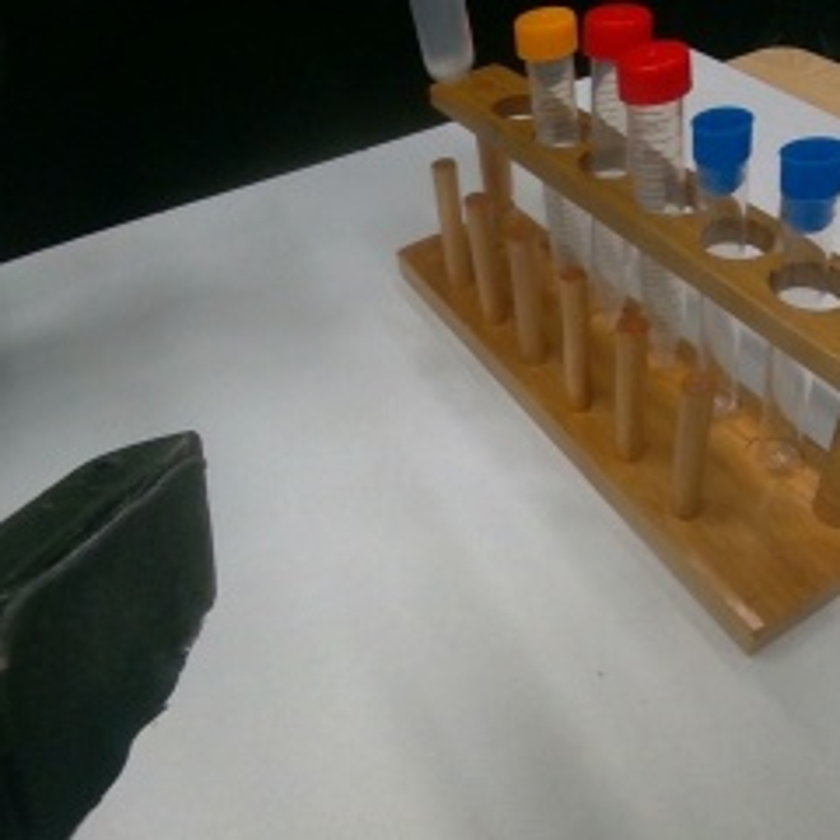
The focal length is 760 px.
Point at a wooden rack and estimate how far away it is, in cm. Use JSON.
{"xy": [768, 537], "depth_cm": 23.5}
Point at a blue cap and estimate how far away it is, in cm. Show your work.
Location: (722, 124)
Endpoints: (721, 106), (729, 190)
Span in the image = sqrt((729 - 721)^2 + (190 - 106)^2) = 84 px
Real span ≈ 2.2 cm
Distance = focal length * real span / span in the image = 760 * 2.2 / 84 = 19.9 cm
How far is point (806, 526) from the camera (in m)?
0.237
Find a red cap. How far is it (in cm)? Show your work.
Location: (649, 61)
Endpoints: (621, 71), (687, 71)
Span in the image = 687 - 621 = 66 px
Real span ≈ 1.8 cm
Distance = focal length * real span / span in the image = 760 * 1.8 / 66 = 20.7 cm
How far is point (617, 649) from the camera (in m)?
0.230
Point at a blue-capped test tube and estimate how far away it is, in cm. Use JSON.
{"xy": [817, 155], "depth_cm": 18.6}
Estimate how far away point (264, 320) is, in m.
0.363
